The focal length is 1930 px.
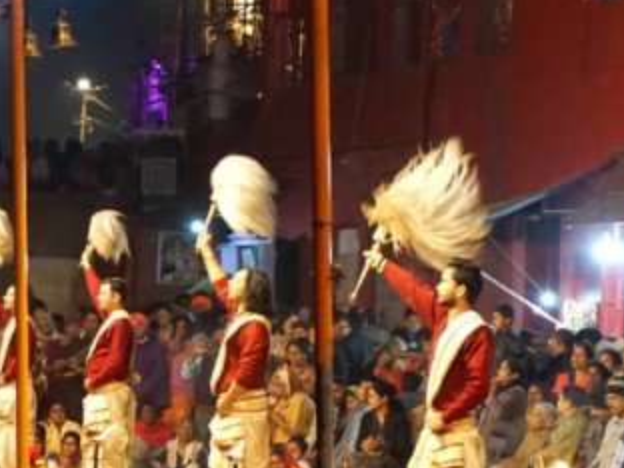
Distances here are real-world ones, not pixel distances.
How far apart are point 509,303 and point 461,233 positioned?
413 inches

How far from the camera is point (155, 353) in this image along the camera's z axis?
64.8 feet

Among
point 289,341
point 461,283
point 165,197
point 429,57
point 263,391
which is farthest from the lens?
point 165,197

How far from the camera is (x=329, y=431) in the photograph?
8.85 metres

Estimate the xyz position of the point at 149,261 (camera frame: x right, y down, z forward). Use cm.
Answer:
(-266, 44, 3139)

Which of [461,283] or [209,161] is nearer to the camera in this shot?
[461,283]

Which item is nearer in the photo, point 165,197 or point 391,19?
point 391,19

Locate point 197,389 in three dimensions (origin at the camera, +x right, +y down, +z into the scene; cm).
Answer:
(-115, 155, 1920)

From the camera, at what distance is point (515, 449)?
49.5ft

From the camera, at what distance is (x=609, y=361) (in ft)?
51.1

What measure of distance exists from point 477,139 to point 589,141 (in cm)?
254

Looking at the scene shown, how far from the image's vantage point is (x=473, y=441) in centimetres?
1192

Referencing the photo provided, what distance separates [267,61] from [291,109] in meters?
1.48

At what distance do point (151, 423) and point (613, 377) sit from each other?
5.49 m

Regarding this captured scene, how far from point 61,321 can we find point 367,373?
5.17m

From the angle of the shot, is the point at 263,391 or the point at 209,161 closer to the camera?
the point at 263,391

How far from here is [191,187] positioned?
3267 centimetres

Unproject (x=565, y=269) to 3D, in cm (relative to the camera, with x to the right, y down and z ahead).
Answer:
(288, 40, 2235)

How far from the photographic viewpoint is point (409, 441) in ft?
49.9

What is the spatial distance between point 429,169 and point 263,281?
217 centimetres

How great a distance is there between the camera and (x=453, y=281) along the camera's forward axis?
12.0 m

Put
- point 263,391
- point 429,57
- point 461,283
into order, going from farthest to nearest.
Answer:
1. point 429,57
2. point 263,391
3. point 461,283

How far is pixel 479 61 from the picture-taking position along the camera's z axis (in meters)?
24.7
